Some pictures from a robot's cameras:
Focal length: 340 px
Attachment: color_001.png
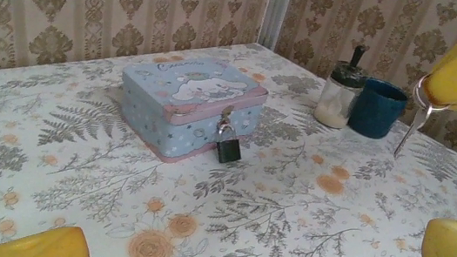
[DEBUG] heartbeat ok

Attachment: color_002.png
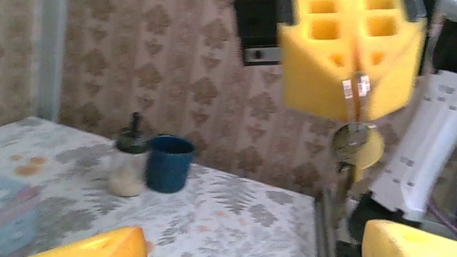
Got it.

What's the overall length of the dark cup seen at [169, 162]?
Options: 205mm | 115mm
115mm

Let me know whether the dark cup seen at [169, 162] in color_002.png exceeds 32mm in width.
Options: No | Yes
Yes

